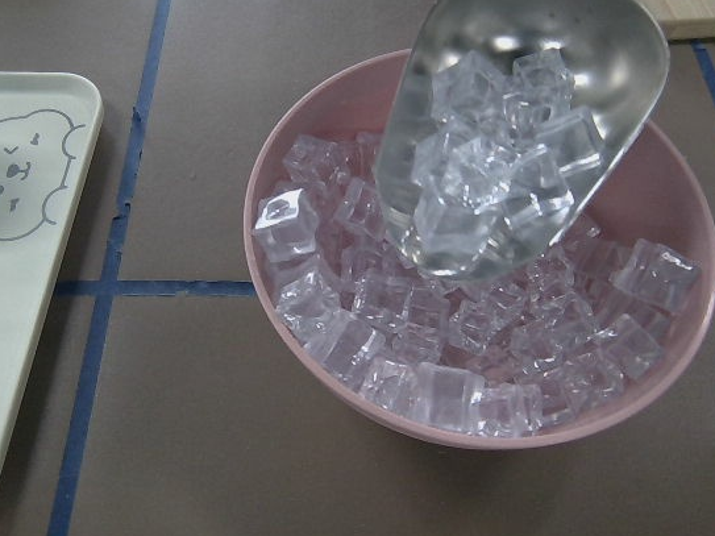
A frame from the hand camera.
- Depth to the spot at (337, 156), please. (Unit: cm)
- Roughly 31.1 centimeters from the viewpoint.
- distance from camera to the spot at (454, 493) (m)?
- 0.306 meters.
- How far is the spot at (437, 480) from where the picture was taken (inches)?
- Approximately 12.2 inches.
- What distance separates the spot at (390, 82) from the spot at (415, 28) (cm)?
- 16.9 centimeters or so.
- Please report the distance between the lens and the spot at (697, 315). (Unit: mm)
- The depth is 260 millimeters.
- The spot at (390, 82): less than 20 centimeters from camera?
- no
